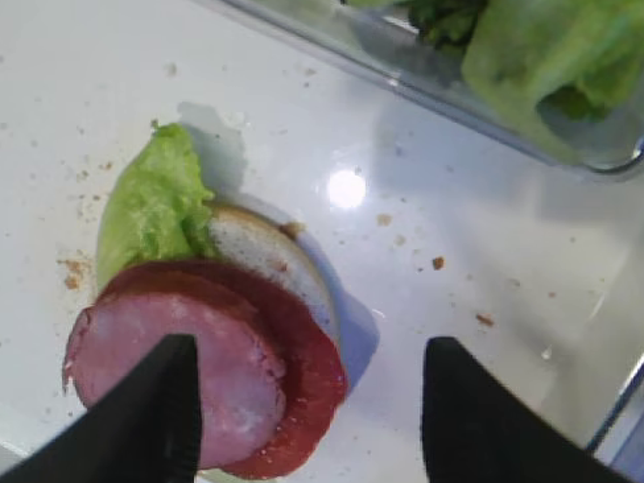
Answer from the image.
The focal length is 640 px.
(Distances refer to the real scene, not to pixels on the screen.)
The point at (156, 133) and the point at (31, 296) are 3.8 inches apart.
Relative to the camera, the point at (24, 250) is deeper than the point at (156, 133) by 2.0 inches.
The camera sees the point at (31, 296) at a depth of 9.5 inches.
